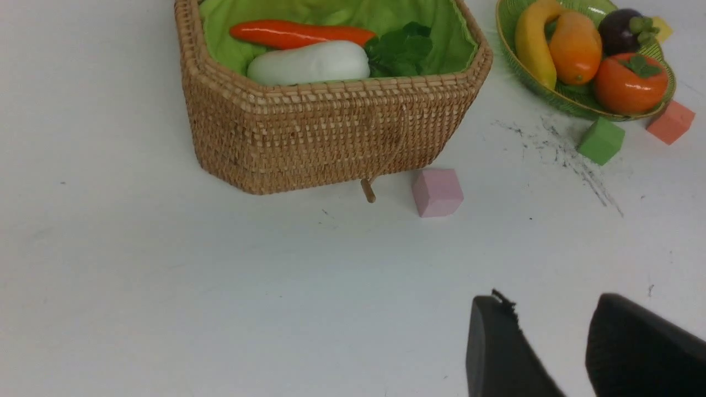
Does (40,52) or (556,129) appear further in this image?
(556,129)

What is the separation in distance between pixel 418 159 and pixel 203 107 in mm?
214

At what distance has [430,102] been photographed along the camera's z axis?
0.428 metres

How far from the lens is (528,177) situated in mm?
572

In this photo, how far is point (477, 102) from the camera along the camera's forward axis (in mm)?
619

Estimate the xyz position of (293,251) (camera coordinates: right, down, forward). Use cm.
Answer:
(-5.7, 4.2, 44.8)

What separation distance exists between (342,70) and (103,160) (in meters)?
0.232

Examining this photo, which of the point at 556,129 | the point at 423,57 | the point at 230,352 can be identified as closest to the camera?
the point at 230,352

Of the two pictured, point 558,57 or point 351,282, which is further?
point 558,57

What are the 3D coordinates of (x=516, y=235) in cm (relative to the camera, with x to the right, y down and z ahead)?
(16.7, 3.3, 52.1)

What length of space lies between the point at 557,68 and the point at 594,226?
0.211m

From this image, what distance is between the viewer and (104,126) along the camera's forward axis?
0.474m

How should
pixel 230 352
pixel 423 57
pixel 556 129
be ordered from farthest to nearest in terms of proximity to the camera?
1. pixel 556 129
2. pixel 423 57
3. pixel 230 352

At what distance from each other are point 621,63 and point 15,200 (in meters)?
0.658

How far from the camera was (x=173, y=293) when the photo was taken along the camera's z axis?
0.403 metres

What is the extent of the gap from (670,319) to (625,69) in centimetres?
29.5

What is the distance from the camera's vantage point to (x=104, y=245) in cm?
41.2

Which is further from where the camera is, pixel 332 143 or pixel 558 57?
pixel 558 57

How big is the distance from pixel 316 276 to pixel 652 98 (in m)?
0.462

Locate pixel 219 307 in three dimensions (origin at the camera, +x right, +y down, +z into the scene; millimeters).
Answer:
(-112, 84, 406)

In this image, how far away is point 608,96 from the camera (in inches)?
24.27

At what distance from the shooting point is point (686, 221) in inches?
23.38

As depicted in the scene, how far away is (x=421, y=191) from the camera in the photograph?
1.606 ft
